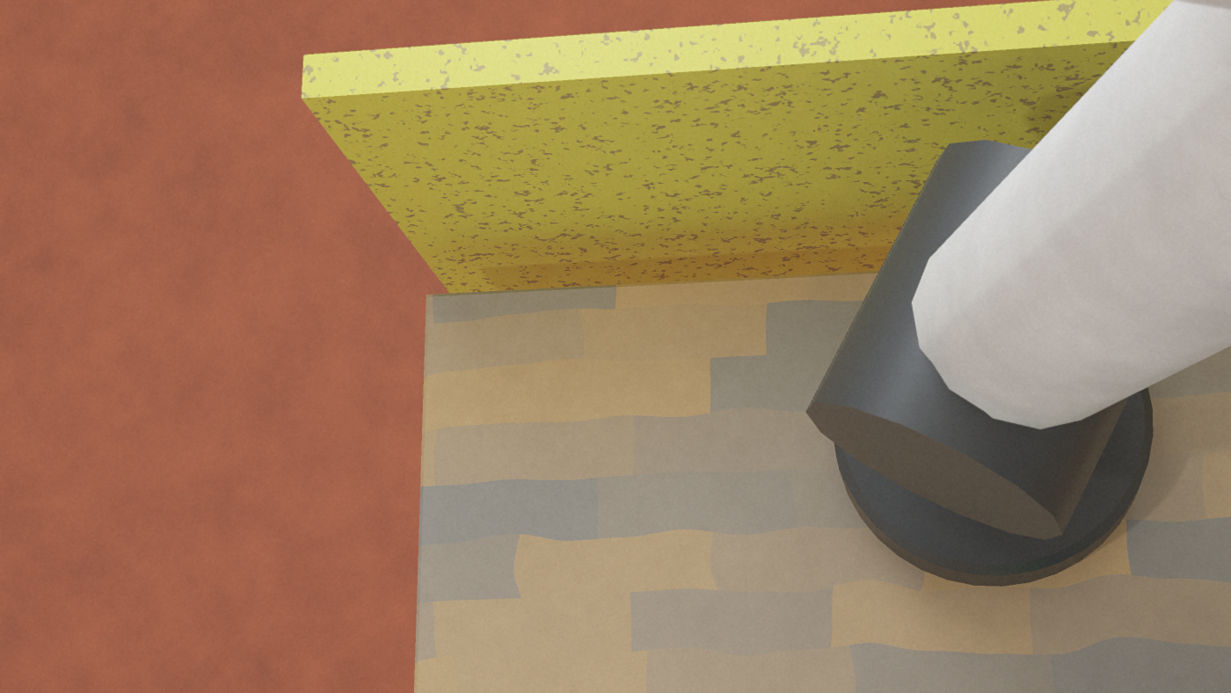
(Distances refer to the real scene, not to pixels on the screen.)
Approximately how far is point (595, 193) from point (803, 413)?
143 millimetres

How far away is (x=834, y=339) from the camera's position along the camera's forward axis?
92.3cm

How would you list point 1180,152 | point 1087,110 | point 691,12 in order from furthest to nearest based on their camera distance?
point 691,12 → point 1087,110 → point 1180,152

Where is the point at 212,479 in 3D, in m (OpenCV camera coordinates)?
(-0.363, 0.120, 1.739)

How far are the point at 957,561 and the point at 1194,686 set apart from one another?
11.8cm

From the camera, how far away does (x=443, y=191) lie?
91.4 cm

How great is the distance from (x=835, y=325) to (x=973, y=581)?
0.14 metres

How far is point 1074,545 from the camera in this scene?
843 mm

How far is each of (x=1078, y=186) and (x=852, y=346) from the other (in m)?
0.23

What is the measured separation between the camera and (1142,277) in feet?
1.64

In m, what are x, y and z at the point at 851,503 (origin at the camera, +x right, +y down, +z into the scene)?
(0.110, 0.073, 0.899)

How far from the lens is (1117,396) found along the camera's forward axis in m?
0.64

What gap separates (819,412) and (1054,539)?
16.1 cm

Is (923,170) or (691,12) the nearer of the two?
(923,170)

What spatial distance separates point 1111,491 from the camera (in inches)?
33.32

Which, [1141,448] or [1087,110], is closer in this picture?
[1087,110]

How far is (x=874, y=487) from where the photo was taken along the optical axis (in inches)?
34.00

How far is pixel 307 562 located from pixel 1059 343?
1205 mm

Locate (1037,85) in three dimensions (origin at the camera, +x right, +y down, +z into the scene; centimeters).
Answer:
(17.5, -10.8, 80.2)

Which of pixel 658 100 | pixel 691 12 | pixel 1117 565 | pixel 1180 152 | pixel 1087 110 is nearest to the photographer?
pixel 1180 152

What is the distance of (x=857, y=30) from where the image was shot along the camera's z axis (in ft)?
2.56

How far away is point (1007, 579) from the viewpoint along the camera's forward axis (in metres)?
0.86

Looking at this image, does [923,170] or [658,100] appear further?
[923,170]
